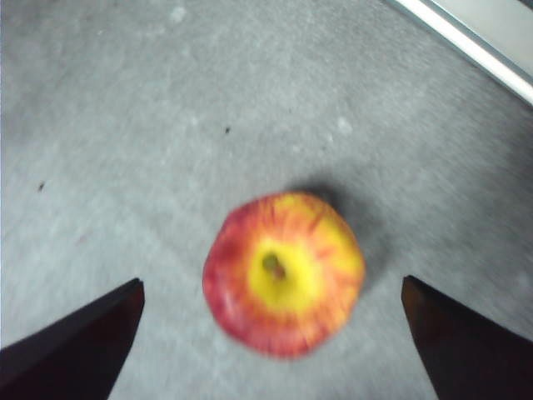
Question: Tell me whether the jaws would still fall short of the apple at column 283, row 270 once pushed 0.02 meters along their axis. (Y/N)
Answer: Y

